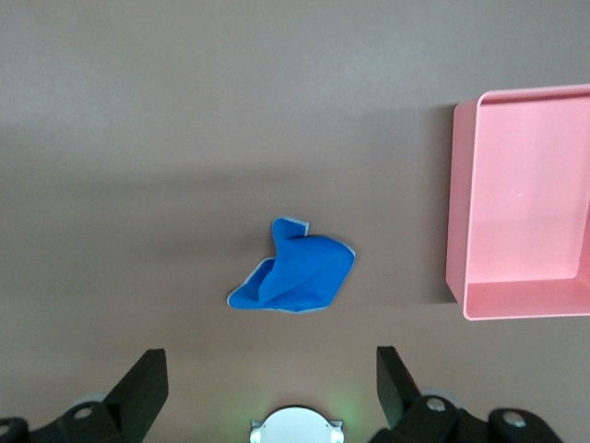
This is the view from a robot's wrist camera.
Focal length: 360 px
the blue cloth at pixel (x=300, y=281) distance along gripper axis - 43 centimetres.
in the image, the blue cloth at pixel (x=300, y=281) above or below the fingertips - Above.
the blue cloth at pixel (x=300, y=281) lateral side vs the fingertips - Right.
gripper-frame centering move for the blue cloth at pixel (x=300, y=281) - Right 2 centimetres; down 9 centimetres.
